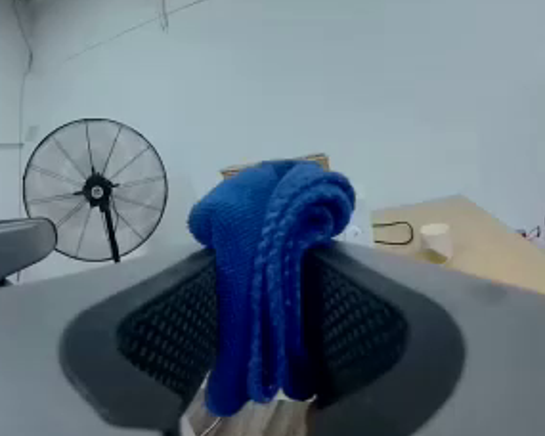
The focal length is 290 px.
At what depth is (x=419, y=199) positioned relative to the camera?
4.873 ft

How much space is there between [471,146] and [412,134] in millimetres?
324

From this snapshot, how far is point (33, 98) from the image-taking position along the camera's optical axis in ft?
7.358

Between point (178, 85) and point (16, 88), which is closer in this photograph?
point (178, 85)

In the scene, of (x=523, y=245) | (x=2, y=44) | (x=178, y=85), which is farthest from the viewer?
(x=2, y=44)

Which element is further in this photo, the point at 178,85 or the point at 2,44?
the point at 2,44

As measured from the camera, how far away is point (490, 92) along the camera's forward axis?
120.7 centimetres

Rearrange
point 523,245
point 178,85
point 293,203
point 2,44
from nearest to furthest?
1. point 293,203
2. point 523,245
3. point 178,85
4. point 2,44

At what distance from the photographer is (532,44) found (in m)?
1.047

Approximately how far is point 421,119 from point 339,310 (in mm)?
1556

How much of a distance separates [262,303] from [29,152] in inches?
133.14

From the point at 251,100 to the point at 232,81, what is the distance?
180 mm

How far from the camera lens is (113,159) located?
5.067ft

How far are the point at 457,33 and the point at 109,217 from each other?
85.96 inches

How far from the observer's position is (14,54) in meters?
2.065

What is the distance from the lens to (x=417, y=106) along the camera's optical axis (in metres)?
1.342

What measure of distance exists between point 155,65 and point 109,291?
2104mm

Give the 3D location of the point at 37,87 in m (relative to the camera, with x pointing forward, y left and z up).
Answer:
(2.196, 2.377, 1.097)

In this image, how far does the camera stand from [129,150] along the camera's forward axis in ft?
5.126

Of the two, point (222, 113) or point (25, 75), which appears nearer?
point (222, 113)

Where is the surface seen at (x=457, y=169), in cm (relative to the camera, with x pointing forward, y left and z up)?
(137.9, -96.9, 19.4)

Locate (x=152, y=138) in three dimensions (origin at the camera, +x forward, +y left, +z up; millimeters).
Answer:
(1878, 843, 509)

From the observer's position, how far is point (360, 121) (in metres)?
1.452
